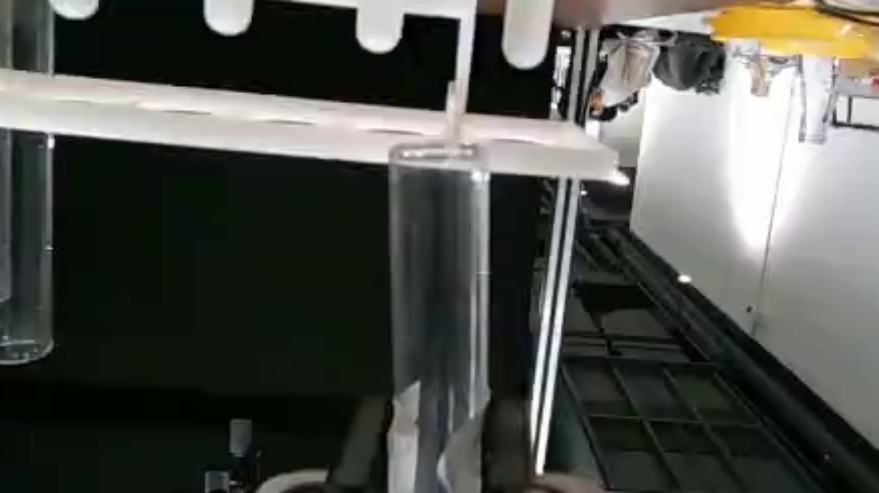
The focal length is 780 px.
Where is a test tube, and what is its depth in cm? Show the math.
Location: (437, 180)
Endpoints: (395, 400), (486, 400)
Span in the image = 486 - 395 = 91 px
Real span: about 1.6 cm
Distance from the camera = focal length * real span / span in the image = 780 * 1.6 / 91 = 13.7 cm
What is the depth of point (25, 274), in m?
0.181
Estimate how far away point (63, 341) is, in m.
1.392
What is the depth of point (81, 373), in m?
1.406
